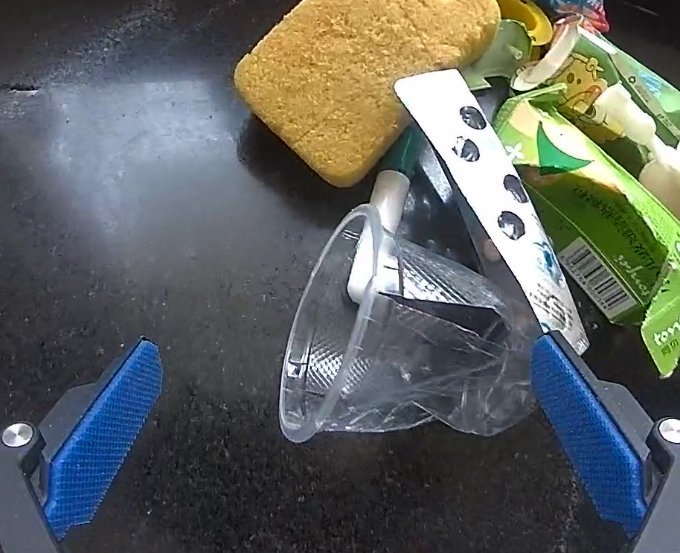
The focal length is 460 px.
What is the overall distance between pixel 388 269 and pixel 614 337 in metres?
0.14

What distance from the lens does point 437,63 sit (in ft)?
0.49

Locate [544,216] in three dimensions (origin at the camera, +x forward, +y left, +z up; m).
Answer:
(0.176, -0.085, 0.023)

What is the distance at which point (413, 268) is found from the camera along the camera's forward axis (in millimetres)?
108

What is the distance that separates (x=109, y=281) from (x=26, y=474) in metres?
0.10

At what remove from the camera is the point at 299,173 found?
7.09 inches

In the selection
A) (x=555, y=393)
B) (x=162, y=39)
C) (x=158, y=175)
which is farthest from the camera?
(x=162, y=39)

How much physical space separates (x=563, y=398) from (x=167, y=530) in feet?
0.41

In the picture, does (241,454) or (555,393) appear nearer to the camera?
(555,393)

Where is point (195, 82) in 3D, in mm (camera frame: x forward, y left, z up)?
(187, 66, 86)

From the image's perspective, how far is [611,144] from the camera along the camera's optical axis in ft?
0.60

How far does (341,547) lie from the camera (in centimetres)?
13.6

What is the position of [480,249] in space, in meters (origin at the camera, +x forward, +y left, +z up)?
(0.132, -0.042, 0.007)

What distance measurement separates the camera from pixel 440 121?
0.461 ft

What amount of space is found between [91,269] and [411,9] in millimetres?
155

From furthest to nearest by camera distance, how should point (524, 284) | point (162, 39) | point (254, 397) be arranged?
point (162, 39) > point (254, 397) > point (524, 284)

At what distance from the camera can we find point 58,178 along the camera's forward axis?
6.29 inches

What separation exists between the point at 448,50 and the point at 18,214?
0.596 feet

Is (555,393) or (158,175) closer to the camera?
(555,393)

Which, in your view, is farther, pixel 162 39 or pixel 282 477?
pixel 162 39

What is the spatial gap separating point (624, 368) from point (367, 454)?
122mm

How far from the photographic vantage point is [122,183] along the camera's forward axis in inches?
6.49

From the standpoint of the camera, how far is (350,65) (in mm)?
152
